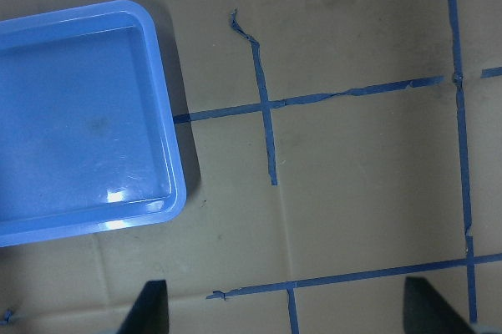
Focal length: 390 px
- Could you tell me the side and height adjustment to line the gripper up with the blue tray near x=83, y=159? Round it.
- left by 0.23 m, up by 0.00 m
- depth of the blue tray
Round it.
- around 0.50 m
